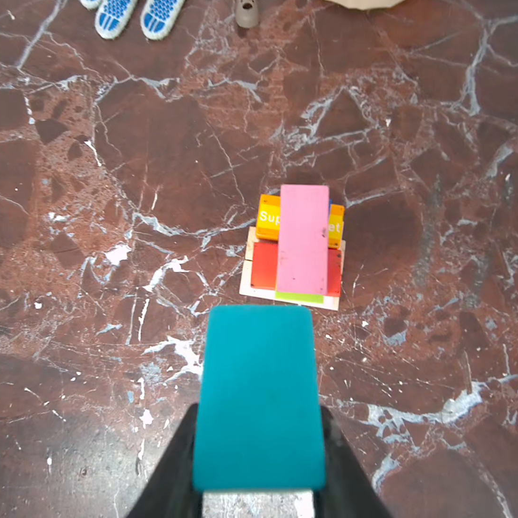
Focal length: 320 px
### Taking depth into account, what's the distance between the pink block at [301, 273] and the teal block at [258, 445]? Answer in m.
~0.120 m

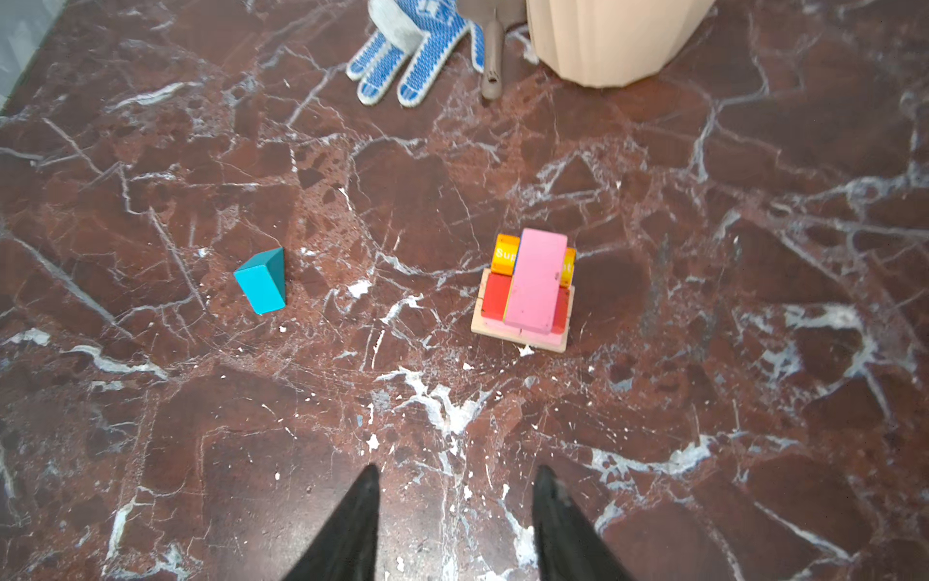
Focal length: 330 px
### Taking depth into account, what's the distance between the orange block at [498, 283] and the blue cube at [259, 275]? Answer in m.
~0.210 m

